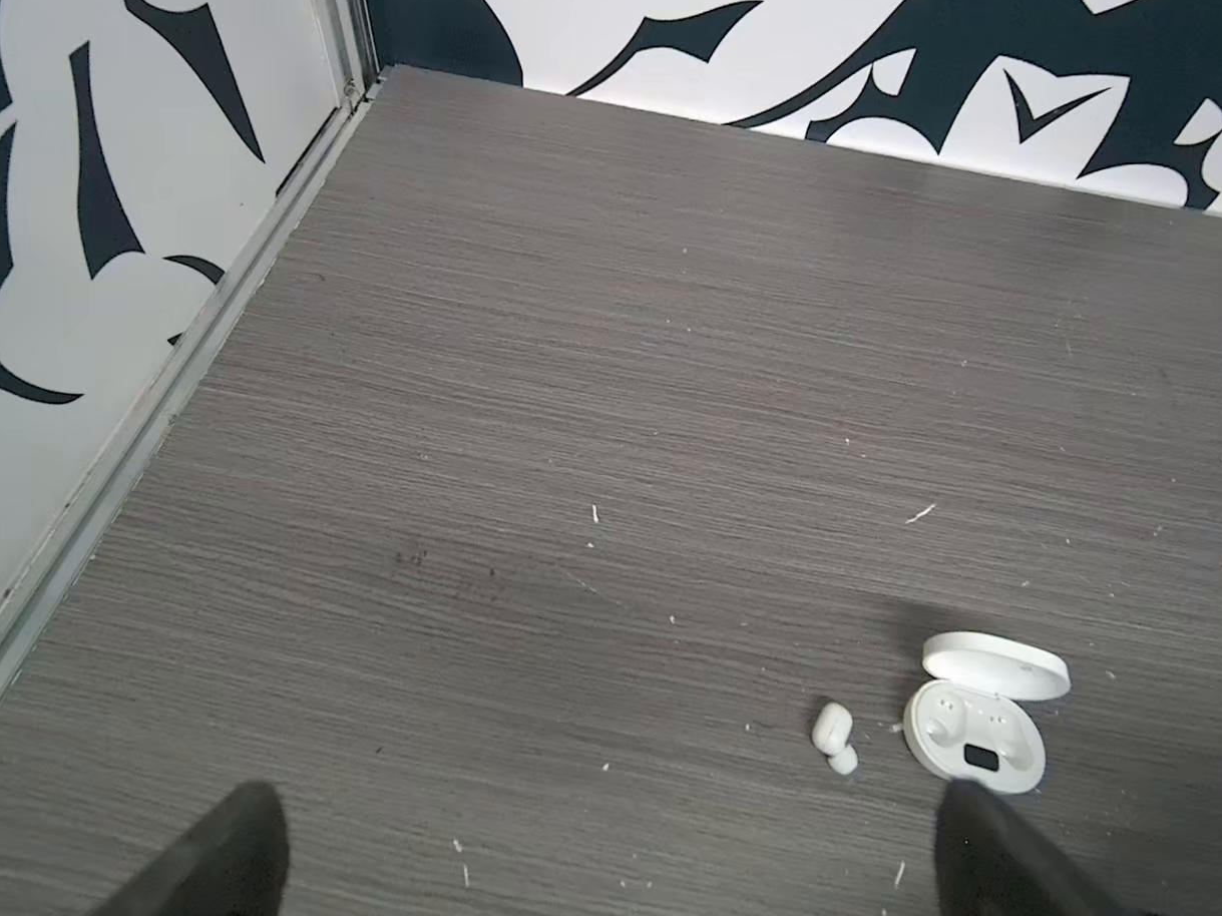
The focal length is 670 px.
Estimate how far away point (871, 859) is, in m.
0.292
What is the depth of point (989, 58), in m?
0.548
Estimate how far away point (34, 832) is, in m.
0.277
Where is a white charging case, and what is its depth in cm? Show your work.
Pixel: (973, 736)
Edge pixels: (917, 691), (1035, 726)
Size in the image = √((1035 − 917)² + (726 − 691)²) = 123 px
True size ≈ 5.5 cm
Distance = focal length × true size / size in the image = 670 × 5.5 / 123 = 30.0 cm
